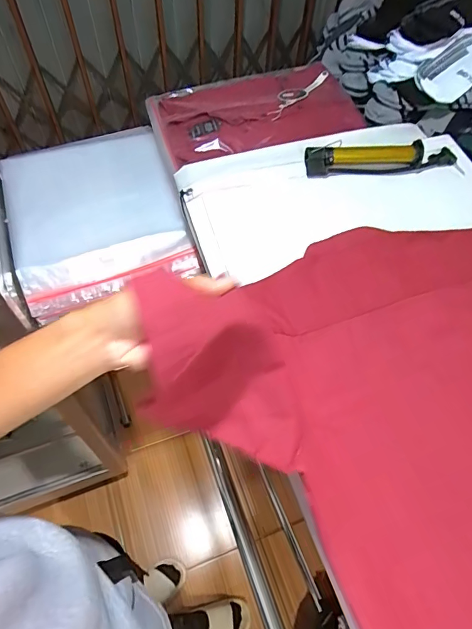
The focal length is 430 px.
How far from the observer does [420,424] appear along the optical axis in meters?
0.52

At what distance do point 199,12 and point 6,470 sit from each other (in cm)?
152.6

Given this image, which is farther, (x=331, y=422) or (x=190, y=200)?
(x=190, y=200)

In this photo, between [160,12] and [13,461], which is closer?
[13,461]

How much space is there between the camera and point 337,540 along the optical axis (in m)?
0.50

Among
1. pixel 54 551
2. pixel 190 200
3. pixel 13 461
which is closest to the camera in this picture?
pixel 54 551

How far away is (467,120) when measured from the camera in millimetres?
756

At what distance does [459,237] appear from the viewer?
62.8 cm

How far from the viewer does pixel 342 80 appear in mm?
863

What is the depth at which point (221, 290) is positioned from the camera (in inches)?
14.42

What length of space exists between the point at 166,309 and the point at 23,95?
61.03 inches

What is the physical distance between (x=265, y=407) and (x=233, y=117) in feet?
2.00

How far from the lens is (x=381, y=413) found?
20.36 inches

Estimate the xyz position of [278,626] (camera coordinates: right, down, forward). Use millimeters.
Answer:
(122, 896, 1237)

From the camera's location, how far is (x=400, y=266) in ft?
1.95

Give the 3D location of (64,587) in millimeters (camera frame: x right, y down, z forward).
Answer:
(-152, 243, 384)

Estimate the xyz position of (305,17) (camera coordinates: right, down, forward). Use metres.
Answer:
(0.249, -1.055, 1.533)

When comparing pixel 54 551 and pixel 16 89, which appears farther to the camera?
pixel 16 89

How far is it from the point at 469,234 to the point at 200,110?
1.693ft

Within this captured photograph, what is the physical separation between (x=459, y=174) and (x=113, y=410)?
121.8 centimetres

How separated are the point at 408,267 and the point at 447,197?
0.658 ft

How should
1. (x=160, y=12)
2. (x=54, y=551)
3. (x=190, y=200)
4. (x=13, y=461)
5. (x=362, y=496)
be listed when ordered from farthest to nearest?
(x=160, y=12), (x=13, y=461), (x=190, y=200), (x=362, y=496), (x=54, y=551)

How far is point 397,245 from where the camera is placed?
0.61 m
